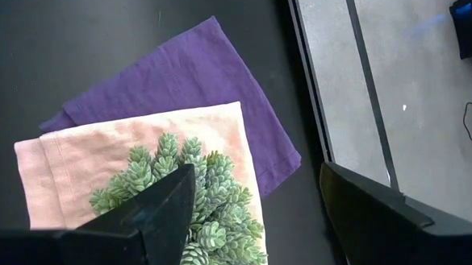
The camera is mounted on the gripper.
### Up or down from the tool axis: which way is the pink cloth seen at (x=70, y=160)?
Down.

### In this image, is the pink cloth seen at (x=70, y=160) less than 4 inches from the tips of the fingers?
No.

